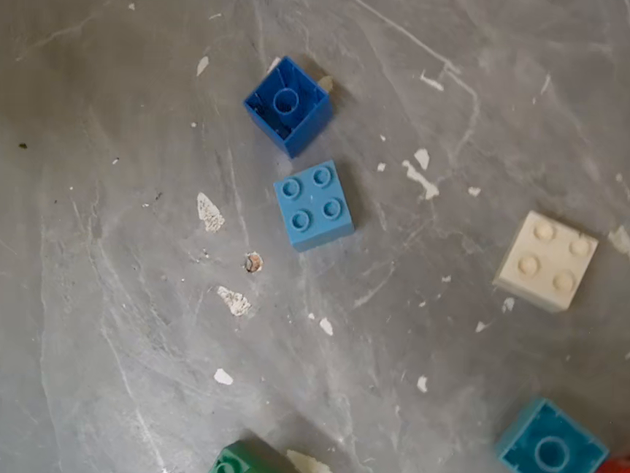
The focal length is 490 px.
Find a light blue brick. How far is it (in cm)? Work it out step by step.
Pixel: (310, 198)
Endpoints: (283, 217), (344, 196)
Size in the image = √((344 − 283)² + (217 − 196)²) = 65 px
Actual size ≈ 3.1 cm
Depth = focal length × actual size / size in the image = 490 × 3.1 / 65 = 23.4 cm
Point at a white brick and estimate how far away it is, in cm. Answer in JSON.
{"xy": [549, 256], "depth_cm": 22.1}
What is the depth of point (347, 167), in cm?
26.2
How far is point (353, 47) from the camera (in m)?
0.270
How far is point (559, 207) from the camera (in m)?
0.244
